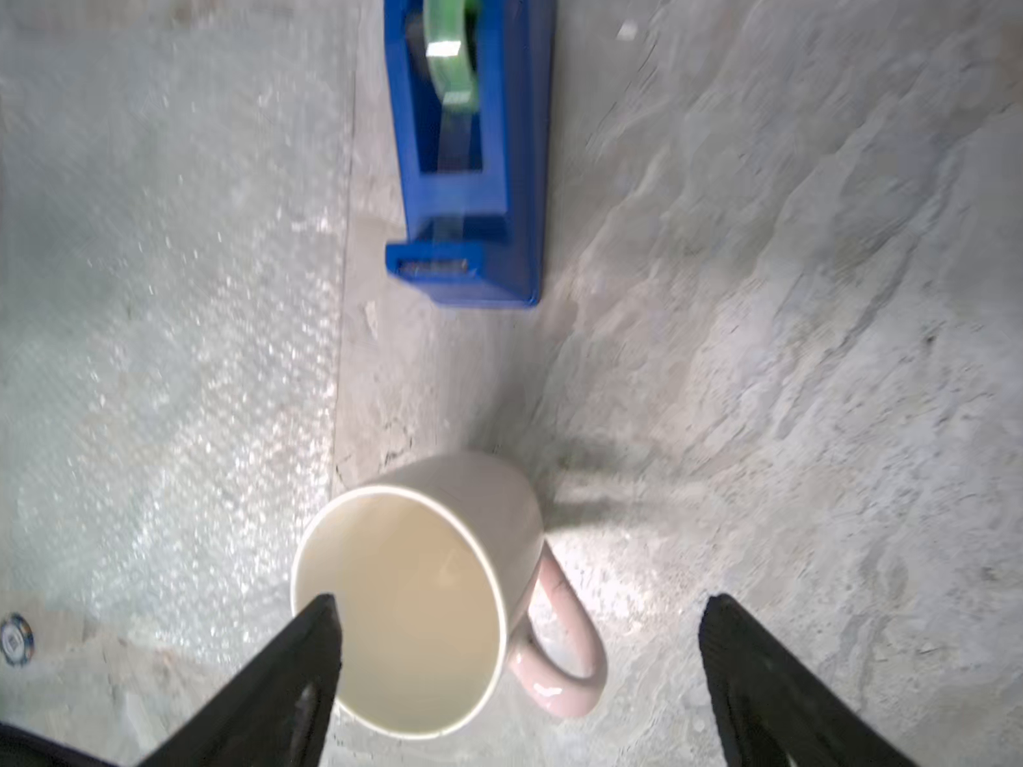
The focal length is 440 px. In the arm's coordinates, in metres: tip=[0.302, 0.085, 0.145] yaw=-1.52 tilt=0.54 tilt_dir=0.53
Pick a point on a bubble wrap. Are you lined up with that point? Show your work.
Bubble wrap: at (179, 138)
Where the gripper would land: (587, 476)
Gap right in the image: about -0.276 m
Gap up in the image: about 0.199 m
Image right, in the arm's axes = (cos(yaw), sin(yaw)) = (cos(-1.52), sin(-1.52)) = (0.051, -0.999)
Image up, in the arm's axes = (-sin(yaw), cos(yaw)) = (0.999, 0.051)
Move = gap right * image right + gap up * image up = -0.276 * (0.051, -0.999) + 0.199 * (0.999, 0.051) = (0.185, 0.286) m
Target = tip + move = (0.302, 0.085) + (0.185, 0.286) = (0.487, 0.371) m
Distance to move = sqrt(0.185^2 + 0.286^2) = 0.341 m
Lined up (within 0.02 m)? 0.341 >= 0.02, so no
